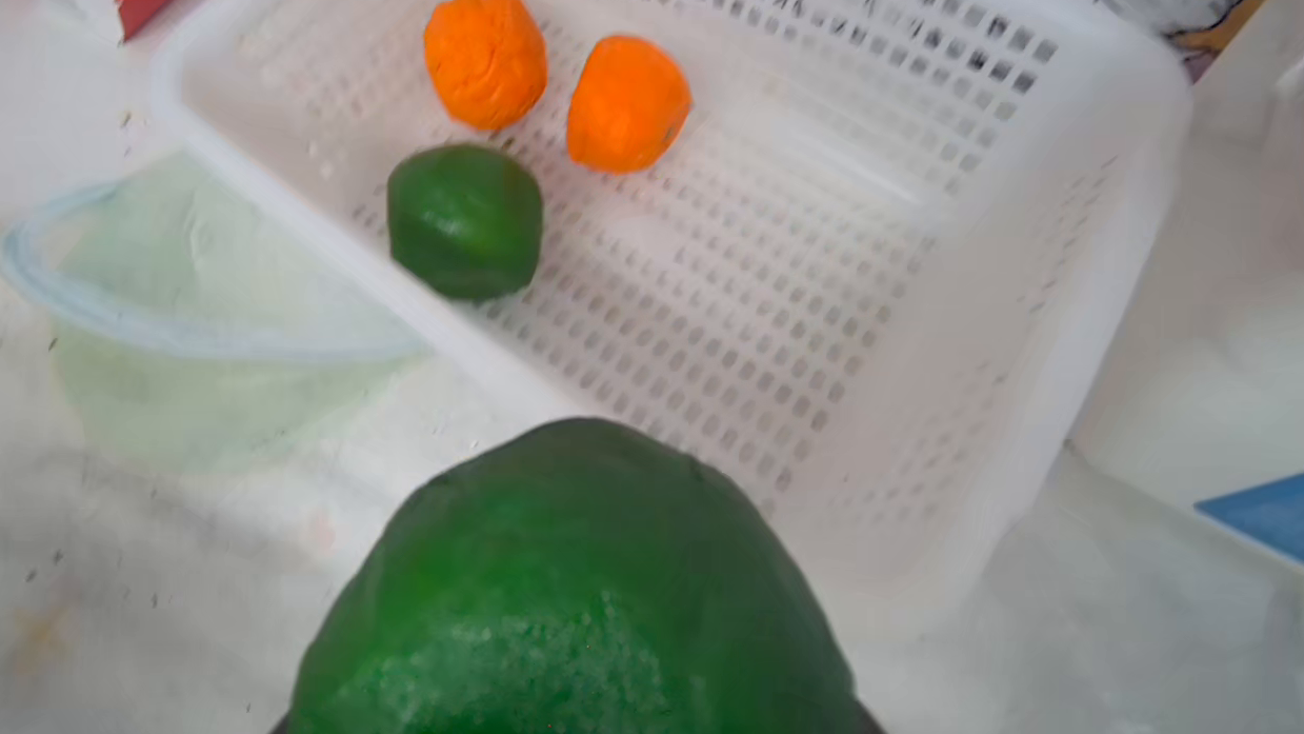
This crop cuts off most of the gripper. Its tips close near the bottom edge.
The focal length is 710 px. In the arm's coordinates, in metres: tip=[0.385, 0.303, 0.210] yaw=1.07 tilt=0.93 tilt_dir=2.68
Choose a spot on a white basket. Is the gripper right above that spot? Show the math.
White basket: at (997, 432)
Spot straight below the gripper: (574, 725)
Gap right in the image ≈ 0.124 m
Gap up in the image ≈ 0.073 m
Image right, in the arm's axes = (cos(yaw), sin(yaw)) = (cos(1.07), sin(1.07)) = (0.480, 0.877)
Image up, in the arm's axes = (-sin(yaw), cos(yaw)) = (-0.877, 0.480)
Move = gap right × image right + gap up × image up = 0.124 × (0.480, 0.877) + 0.073 × (-0.877, 0.480) = (-0.005, 0.144) m
Target = tip + move = (0.385, 0.303) + (-0.005, 0.144) = (0.380, 0.447) m
Length of the move = √((-0.005)² + 0.144²) = 0.144 m
Lined up (within 0.02 m)? 0.144 ≥ 0.02, so no
